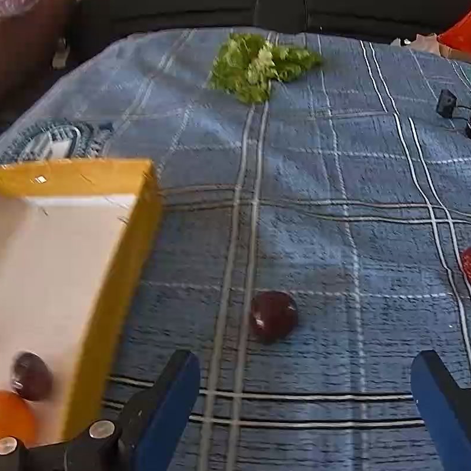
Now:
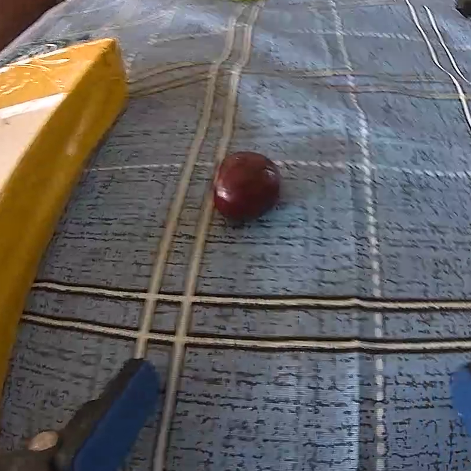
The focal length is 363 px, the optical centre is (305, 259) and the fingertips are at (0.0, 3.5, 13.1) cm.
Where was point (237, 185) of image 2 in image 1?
[269, 318]
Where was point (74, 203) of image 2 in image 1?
[134, 312]
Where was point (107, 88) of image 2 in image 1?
[150, 210]
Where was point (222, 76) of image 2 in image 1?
[244, 205]
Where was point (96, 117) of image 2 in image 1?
[144, 238]
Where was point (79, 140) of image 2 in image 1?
[134, 261]
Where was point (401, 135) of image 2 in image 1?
[383, 266]
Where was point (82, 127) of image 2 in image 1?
[136, 250]
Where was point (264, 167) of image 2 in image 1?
[287, 304]
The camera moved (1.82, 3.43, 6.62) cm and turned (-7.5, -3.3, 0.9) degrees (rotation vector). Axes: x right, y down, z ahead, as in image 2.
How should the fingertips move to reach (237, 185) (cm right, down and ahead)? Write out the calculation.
Same point in image 1: (269, 318)
Lens distortion: small
Without the rotation = (269, 318) rotated by (7.5, 3.3, -0.9) degrees = (291, 270)
Disparity in y = 270 - 185 = 85 px
Pixels from centre = 270 - 259 = 11 px
Depth = (focal length * move down - pixels from centre * move ahead) / disparity = (363 * 3.43 - 11 * 6.62) / 85 = (1245.09 - 72.82) / 85 = 1172.27 / 85 = 13.8 cm
Right of the camera = (x - centre x) * depth / focal length = (237 - 305) * 13.8 / 363 = -2.6 cm
Down from the camera = (y - centre y) * depth / focal length = (185 - 259) * 13.8 / 363 = -2.8 cm
Offset = (right, down, depth) - fingertips = (-2.6, -2.8, 13.8) - (0.0, 3.5, 13.1) = (-2.6, -6.3, 0.7) cm
Would the fingertips close on that exact spot? no
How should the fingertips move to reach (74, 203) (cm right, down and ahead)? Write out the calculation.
Same point in image 1: (134, 312)
Lens distortion: too large to triangulate
Estimated depth: about 15.0 cm
Right of the camera: about -11.3 cm
Down from the camera: about -2.7 cm
Offset = (right, down, depth) - fingertips = (-11.3, -2.7, 15.0) - (0.0, 3.5, 13.1) = (-11.3, -6.2, 1.9) cm
Would the fingertips close on that exact spot? no
